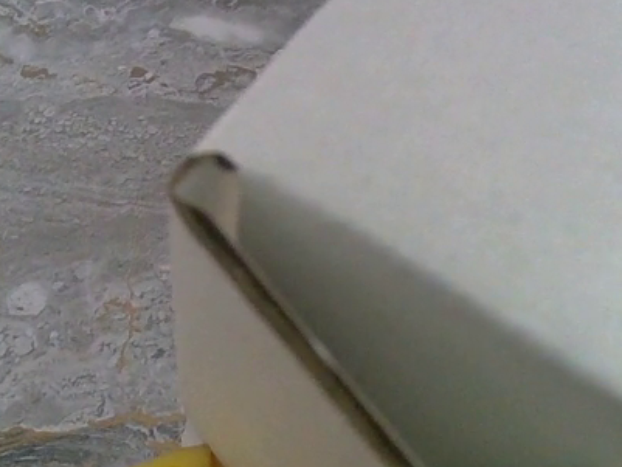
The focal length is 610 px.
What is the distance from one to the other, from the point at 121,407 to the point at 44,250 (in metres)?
0.05

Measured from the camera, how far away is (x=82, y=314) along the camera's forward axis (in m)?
0.16

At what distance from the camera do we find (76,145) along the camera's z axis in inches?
7.43

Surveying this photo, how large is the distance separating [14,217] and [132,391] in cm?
6.4

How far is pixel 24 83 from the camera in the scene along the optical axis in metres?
0.20

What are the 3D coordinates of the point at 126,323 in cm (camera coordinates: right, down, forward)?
(-5.0, 2.4, 16.2)

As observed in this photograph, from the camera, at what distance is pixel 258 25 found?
221 millimetres

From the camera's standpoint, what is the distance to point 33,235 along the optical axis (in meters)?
0.17

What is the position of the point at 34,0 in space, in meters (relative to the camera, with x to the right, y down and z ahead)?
(-0.100, -0.084, 0.218)

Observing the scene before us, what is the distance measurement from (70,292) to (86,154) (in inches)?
1.83

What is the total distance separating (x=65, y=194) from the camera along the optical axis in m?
0.18

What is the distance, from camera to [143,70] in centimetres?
20.6

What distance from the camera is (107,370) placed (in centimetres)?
15.5

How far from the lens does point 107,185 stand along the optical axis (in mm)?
183

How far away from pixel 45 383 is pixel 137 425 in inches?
1.04

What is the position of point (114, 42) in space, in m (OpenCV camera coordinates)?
(-0.068, -0.066, 0.211)
